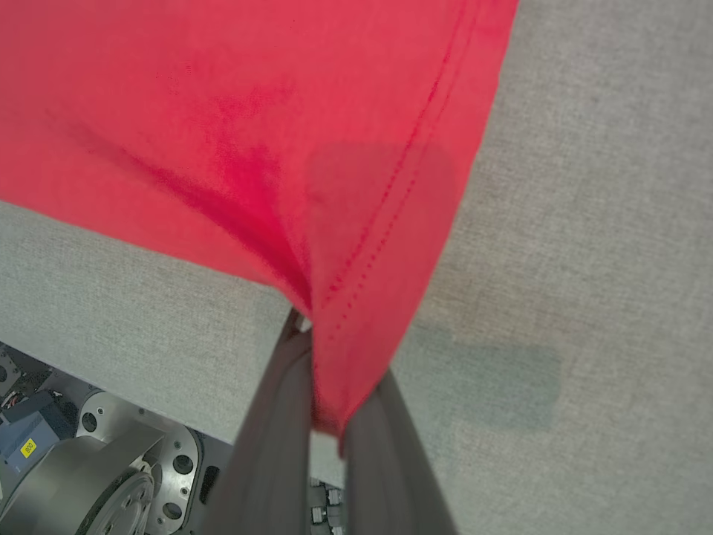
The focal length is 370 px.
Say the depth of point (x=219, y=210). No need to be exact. 0.14 m.
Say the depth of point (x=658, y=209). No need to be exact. 0.15 m.
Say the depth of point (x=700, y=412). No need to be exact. 0.16 m.
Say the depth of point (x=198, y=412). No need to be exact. 0.19 m.
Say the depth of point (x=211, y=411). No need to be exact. 0.19 m.
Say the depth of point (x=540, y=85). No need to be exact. 0.15 m.
